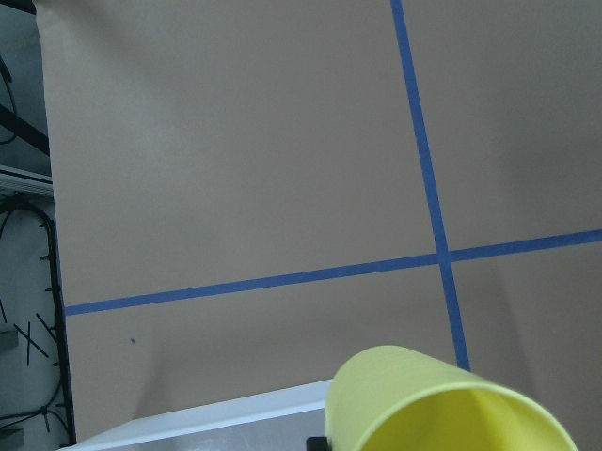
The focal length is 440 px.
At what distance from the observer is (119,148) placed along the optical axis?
0.467 metres

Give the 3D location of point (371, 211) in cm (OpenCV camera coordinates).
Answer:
(6.4, -1.5, 40.4)

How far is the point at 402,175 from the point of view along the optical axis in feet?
1.311

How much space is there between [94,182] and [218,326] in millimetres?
207

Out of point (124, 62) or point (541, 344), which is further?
point (124, 62)

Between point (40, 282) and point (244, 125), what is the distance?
3.846 feet

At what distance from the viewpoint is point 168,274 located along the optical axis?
444mm

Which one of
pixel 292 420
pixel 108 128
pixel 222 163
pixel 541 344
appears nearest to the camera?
pixel 541 344

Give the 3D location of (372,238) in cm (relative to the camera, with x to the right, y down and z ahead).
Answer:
(6.5, 0.9, 40.2)

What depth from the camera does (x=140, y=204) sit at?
457mm

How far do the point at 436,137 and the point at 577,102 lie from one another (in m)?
0.118

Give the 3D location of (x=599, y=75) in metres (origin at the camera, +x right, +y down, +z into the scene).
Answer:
(0.253, -0.130, 0.369)

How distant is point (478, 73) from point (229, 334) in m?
0.335

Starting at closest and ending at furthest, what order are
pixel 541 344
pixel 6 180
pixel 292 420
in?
pixel 541 344
pixel 292 420
pixel 6 180

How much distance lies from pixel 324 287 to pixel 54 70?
38.9 cm

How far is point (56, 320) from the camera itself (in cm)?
129.1

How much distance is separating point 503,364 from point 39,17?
608mm

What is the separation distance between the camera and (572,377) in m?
0.357

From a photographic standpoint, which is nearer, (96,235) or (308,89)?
(308,89)

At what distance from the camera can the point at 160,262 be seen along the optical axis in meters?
0.447

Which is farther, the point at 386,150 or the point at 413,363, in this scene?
the point at 386,150

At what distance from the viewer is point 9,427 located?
1.307m

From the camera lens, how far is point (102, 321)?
18.02 inches
